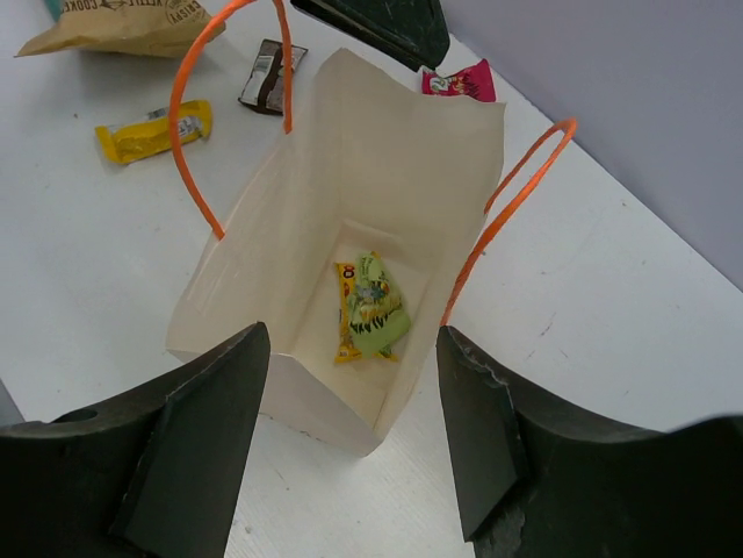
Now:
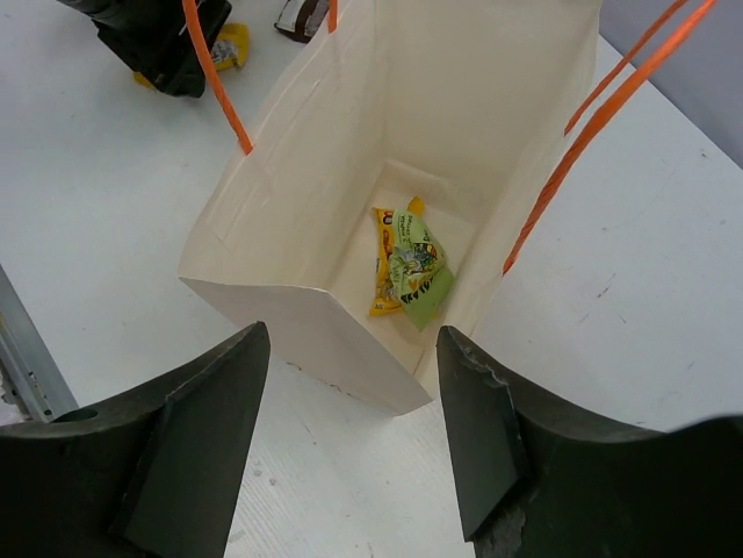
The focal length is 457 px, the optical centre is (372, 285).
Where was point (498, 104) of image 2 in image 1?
[435, 177]
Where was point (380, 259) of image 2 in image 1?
[342, 310]
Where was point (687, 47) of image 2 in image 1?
[600, 114]
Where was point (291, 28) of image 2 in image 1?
[254, 102]
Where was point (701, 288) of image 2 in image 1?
[631, 322]
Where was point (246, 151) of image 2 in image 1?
[219, 237]
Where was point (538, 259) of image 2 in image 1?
[486, 303]
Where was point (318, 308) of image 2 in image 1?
[284, 367]
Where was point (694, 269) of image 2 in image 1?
[623, 304]
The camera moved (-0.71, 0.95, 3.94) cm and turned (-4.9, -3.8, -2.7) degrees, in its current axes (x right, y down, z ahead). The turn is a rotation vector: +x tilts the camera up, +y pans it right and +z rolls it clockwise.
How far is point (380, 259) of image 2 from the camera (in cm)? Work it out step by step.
In image 1: (342, 310)
Lens distortion: small
Without the rotation = (342, 310) rotated by (4.9, 3.8, 2.7) degrees = (372, 270)
Shift in y = 270 − 259 = 11 px
Pixels from centre = 270 − 285 = -15 px
Depth = (focal length × move down − pixels from centre × move ahead) / shift = (457 × 0.95 − (-15) × 3.94) / 11 = (434.15 − (-59.1)) / 11 = 493.25 / 11 = 44.8 cm
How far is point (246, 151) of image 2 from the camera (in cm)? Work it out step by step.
In image 1: (219, 237)
Lens distortion: small
Without the rotation = (219, 237) rotated by (4.9, 3.8, 2.7) degrees = (254, 192)
Shift in y = 192 − 151 = 41 px
Pixels from centre = 192 − 285 = -93 px
Depth = (focal length × move down − pixels from centre × move ahead) / shift = (457 × 0.95 − (-93) × 3.94) / 41 = (434.15 − (-366.42)) / 41 = 800.57 / 41 = 19.5 cm
